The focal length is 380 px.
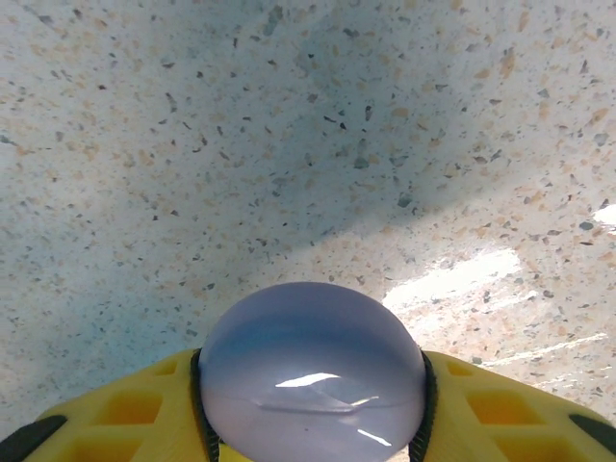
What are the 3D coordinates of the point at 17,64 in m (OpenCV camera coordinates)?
(-0.090, -0.053, 0.116)

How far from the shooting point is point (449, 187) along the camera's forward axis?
0.354 feet

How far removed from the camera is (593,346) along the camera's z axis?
0.405 ft

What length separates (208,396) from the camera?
0.07 m

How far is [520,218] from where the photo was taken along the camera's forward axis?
10.8 cm

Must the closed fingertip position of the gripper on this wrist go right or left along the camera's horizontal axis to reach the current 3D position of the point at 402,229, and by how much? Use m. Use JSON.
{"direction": "right", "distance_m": 0.028}

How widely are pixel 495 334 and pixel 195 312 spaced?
112 mm

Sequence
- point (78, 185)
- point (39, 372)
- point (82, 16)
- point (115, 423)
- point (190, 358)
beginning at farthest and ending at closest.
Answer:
point (39, 372), point (78, 185), point (82, 16), point (190, 358), point (115, 423)

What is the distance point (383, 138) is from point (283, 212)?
1.53 inches

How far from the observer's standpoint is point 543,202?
0.344 ft

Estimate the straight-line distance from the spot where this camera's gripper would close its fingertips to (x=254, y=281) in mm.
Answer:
52

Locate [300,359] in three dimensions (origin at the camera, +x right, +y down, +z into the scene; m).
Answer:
(-0.002, 0.024, 0.071)

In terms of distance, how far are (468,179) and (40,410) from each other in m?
0.25

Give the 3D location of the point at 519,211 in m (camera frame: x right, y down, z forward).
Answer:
(0.060, -0.007, 0.107)

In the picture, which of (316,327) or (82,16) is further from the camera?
(82,16)

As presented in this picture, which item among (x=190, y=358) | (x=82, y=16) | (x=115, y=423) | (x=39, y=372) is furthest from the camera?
(x=39, y=372)

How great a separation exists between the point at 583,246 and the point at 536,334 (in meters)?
0.04

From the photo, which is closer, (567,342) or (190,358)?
(190,358)

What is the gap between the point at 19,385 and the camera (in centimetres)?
20.3

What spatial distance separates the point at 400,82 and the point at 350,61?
0.56 inches

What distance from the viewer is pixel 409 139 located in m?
0.10

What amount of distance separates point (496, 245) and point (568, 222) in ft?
0.07

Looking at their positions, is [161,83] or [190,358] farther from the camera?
[161,83]

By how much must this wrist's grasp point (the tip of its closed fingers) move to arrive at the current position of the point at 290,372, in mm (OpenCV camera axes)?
(-5, -8, -22)

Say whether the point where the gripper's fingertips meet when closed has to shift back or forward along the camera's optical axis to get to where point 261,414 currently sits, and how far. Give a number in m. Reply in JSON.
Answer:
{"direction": "back", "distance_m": 0.020}

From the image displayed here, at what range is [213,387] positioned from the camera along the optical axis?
7.3 centimetres

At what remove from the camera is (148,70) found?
10.9cm
